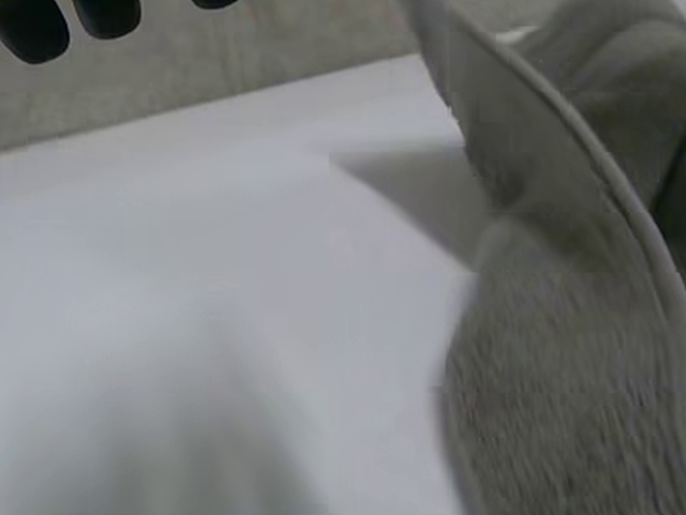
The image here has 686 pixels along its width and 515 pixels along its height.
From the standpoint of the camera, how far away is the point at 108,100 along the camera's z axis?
27.52 inches

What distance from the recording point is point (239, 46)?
0.73 m

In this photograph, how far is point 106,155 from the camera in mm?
635

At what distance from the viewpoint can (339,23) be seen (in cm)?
76.4

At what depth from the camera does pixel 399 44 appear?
2.615ft

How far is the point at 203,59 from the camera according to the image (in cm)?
72.1

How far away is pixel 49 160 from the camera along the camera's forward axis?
2.080 feet

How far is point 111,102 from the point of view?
27.58 inches
